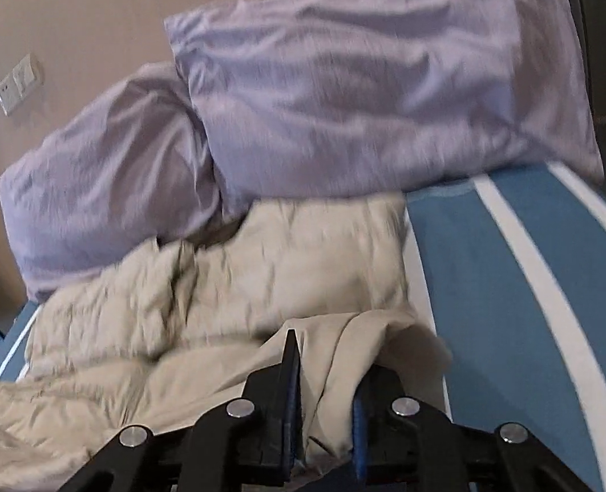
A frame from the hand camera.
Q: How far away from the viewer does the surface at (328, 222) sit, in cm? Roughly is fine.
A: The surface at (328, 222) sits about 39 centimetres away.
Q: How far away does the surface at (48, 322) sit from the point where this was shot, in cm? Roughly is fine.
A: 45 centimetres from the camera.
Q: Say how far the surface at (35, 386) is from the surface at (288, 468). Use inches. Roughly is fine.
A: Around 21 inches.
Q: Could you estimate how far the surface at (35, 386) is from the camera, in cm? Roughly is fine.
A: Roughly 38 centimetres from the viewpoint.
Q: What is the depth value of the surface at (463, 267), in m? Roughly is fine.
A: Close to 0.34 metres.
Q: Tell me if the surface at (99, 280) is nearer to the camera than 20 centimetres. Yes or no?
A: no
